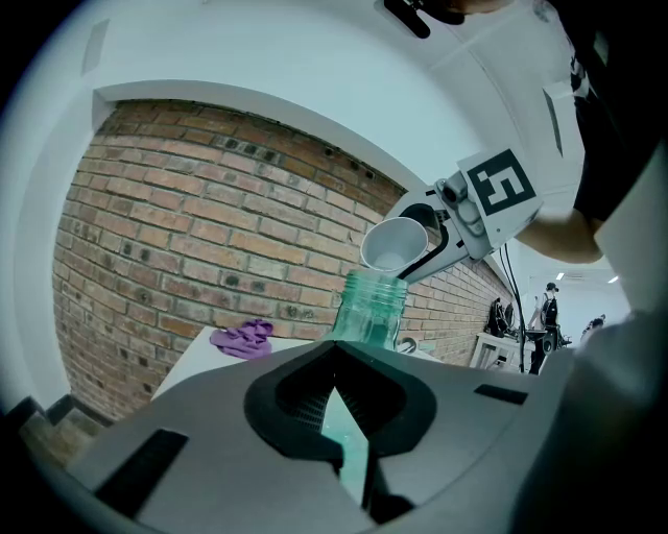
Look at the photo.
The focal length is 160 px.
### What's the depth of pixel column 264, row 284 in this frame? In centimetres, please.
Looks like 43.7 centimetres.

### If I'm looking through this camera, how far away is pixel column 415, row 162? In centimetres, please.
About 52.2 centimetres from the camera.

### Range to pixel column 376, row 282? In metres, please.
Looks like 0.131 metres.

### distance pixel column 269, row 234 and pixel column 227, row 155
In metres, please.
I'd say 0.294 metres.

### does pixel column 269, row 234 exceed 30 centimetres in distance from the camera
yes

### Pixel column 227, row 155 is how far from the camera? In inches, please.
That's 14.8 inches.

